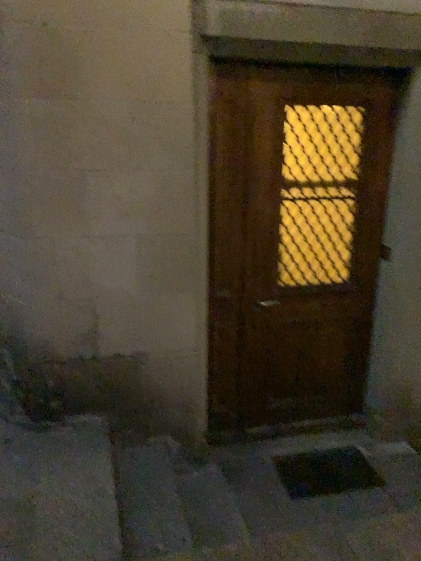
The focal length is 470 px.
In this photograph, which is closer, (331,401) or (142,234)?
(142,234)

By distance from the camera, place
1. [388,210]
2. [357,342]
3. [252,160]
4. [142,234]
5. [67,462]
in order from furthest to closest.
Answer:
[357,342], [388,210], [252,160], [142,234], [67,462]

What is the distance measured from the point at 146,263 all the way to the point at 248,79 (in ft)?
3.64

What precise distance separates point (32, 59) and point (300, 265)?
176 cm

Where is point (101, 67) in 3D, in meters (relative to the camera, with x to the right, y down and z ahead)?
(-0.48, -0.91, 2.06)

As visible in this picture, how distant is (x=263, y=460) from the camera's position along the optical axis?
2.92 metres

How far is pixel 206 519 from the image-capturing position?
212 cm

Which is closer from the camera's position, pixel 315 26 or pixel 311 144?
pixel 315 26

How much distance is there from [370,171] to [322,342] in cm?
109

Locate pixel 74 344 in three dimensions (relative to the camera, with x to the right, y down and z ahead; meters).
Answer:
(-0.66, 0.34, 2.28)

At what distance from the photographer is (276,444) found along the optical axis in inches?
119

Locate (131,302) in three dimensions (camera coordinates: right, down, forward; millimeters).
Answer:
(-383, 138, 2293)

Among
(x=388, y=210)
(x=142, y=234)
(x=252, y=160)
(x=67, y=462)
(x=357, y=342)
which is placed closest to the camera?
(x=67, y=462)

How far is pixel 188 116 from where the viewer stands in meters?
2.19

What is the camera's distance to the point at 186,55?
2137 mm

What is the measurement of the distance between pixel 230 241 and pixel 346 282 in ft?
2.66

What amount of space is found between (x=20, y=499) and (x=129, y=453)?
635 millimetres

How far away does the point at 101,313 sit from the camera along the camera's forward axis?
227 centimetres

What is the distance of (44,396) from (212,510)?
0.98 meters

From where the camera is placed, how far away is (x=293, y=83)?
253cm

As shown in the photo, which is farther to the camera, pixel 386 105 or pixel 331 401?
pixel 331 401

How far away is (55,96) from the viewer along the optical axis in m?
2.05

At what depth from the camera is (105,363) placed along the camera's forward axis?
232cm
